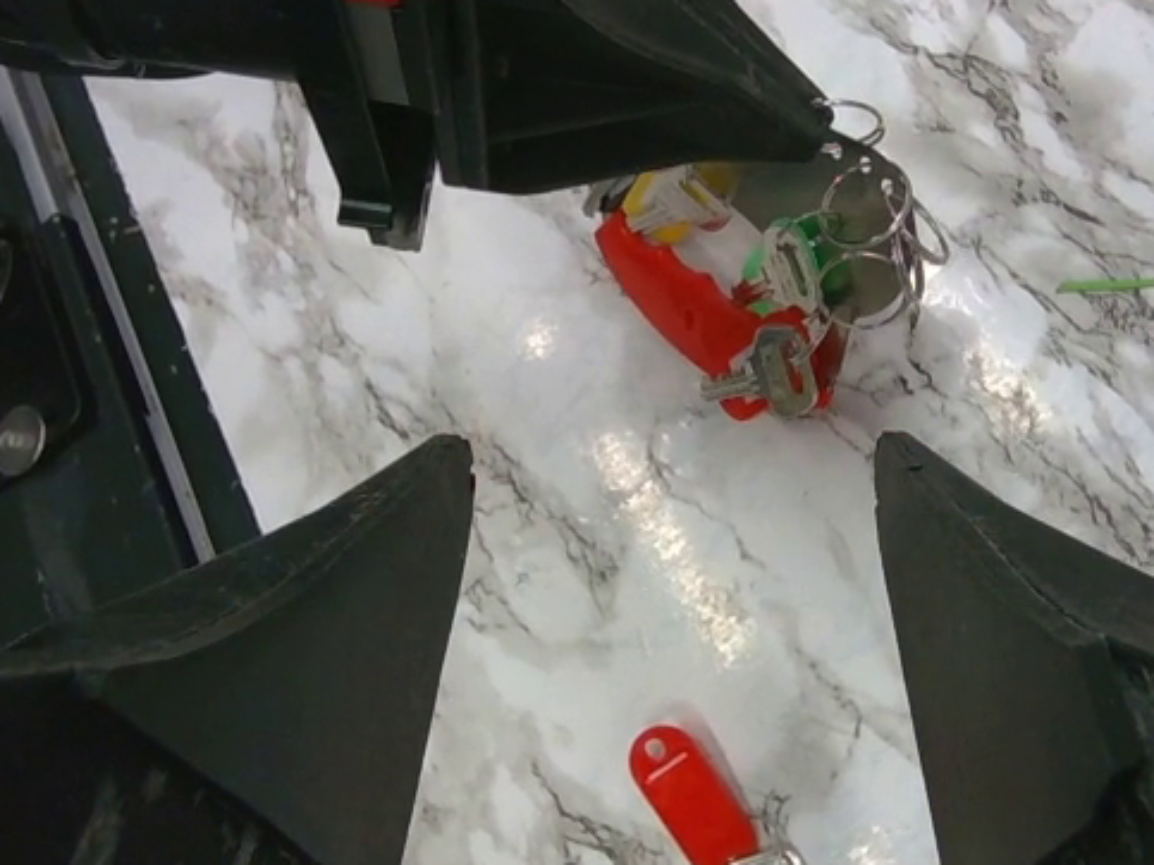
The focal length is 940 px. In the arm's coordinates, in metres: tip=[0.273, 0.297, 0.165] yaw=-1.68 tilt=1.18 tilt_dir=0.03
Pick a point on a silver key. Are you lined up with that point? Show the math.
Silver key: at (777, 373)
Where the gripper would land if lowered vertically: (839, 527)
Offset right in the image ≈ -0.006 m
Offset up in the image ≈ 0.038 m
Image right, in the arm's axes = (cos(yaw), sin(yaw)) = (cos(-1.68), sin(-1.68)) = (-0.109, -0.994)
Image up, in the arm's axes = (-sin(yaw), cos(yaw)) = (0.994, -0.109)
Move = offset right * image right + offset up * image up = -0.006 * (-0.109, -0.994) + 0.038 * (0.994, -0.109) = (0.038, 0.002) m
Target = tip + move = (0.273, 0.297) + (0.038, 0.002) = (0.311, 0.299) m
Length of the move = sqrt(0.038^2 + 0.002^2) = 0.038 m
Lined up (within 0.02 m)? 0.038 >= 0.02, so no
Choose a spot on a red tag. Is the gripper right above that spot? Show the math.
Red tag: at (677, 775)
Where the gripper would land if lowered vertically: (839, 527)
Offset right in the image ≈ -0.051 m
Offset up in the image ≈ -0.071 m
Image right, in the arm's axes = (cos(yaw), sin(yaw)) = (cos(-1.68), sin(-1.68)) = (-0.109, -0.994)
Image up, in the arm's axes = (-sin(yaw), cos(yaw)) = (0.994, -0.109)
Move = offset right * image right + offset up * image up = -0.051 * (-0.109, -0.994) + (-0.071) * (0.994, -0.109) = (-0.065, 0.058) m
Target = tip + move = (0.273, 0.297) + (-0.065, 0.058) = (0.208, 0.355) m
Length of the move = sqrt((-0.065)^2 + 0.058^2) = 0.087 m
Lined up (within 0.02 m)? 0.087 >= 0.02, so no
